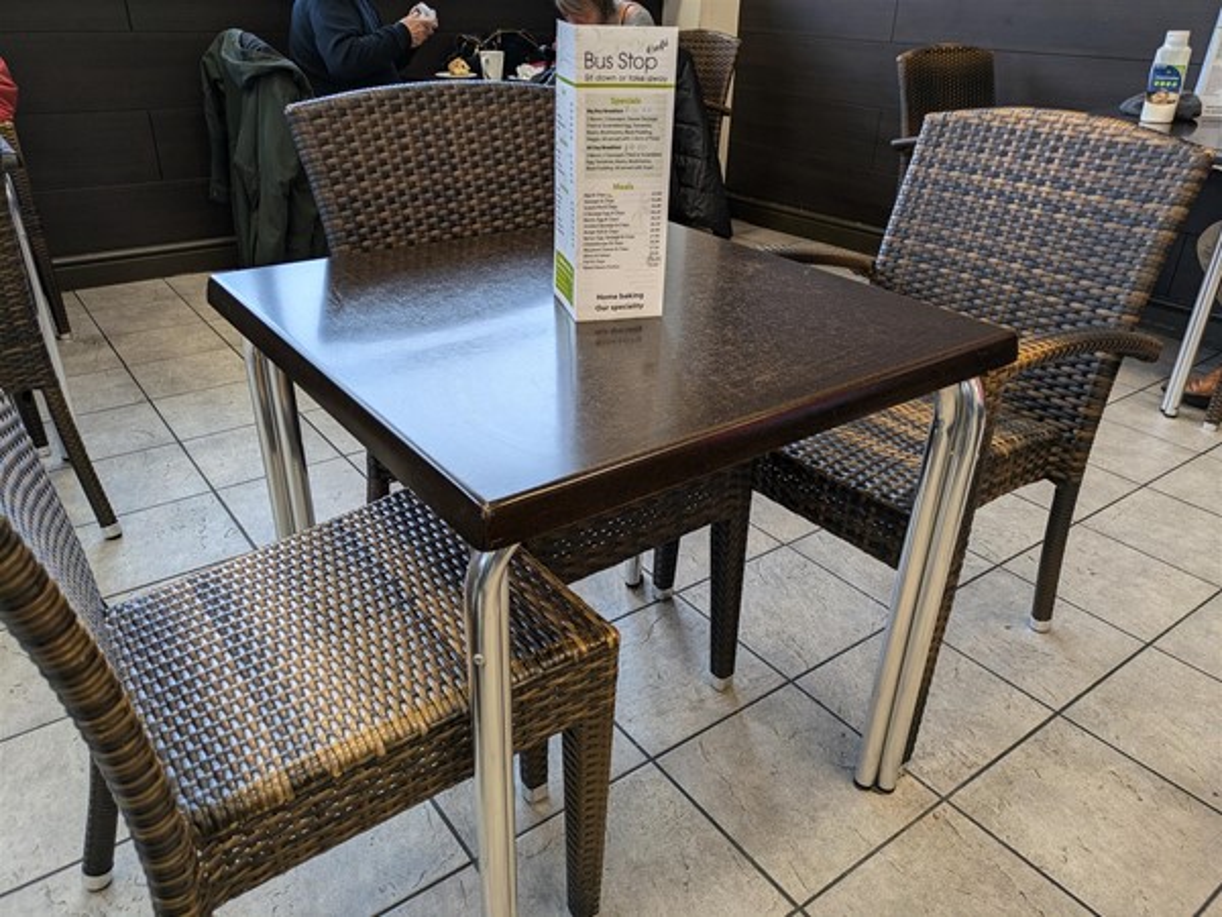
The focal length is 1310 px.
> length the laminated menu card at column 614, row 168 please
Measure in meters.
0.30
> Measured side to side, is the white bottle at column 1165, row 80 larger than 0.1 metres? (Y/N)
N
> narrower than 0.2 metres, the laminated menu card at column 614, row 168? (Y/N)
Y
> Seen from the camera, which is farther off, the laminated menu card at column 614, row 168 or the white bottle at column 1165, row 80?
white bottle
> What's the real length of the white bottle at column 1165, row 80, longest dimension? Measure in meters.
0.20
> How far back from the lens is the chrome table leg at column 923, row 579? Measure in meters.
1.59
